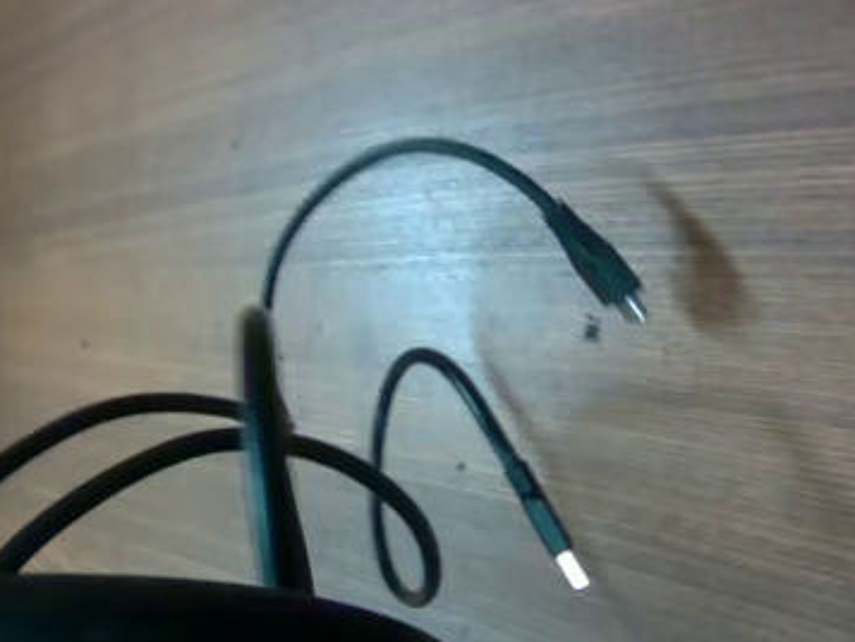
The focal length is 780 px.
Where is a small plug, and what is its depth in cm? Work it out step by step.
Location: (597, 262)
Endpoints: (555, 208), (646, 322)
Size in the image = sqrt((646 - 555)**2 + (322 - 208)**2) = 146 px
Physical size ~ 6.2 cm
Depth = focal length * physical size / size in the image = 780 * 6.2 / 146 = 33.1 cm
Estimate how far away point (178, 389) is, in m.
0.497
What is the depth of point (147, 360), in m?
0.518
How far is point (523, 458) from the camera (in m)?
0.339
